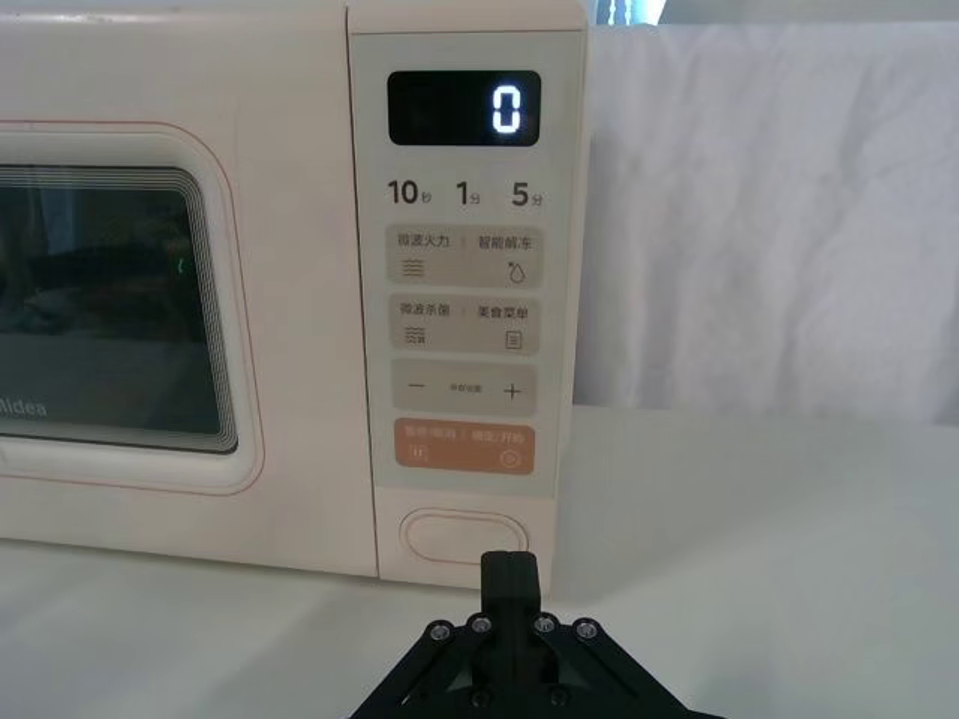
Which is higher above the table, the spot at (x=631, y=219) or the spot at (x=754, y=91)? spot at (x=754, y=91)
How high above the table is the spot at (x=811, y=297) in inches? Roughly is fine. 3
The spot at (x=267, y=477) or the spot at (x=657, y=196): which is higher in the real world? spot at (x=657, y=196)
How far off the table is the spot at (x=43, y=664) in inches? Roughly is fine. 0
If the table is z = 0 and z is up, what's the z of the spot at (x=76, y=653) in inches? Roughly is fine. 0
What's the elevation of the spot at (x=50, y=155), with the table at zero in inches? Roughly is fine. 8
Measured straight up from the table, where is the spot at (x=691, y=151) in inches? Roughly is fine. 8
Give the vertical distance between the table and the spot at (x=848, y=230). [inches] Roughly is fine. 5
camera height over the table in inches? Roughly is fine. 8
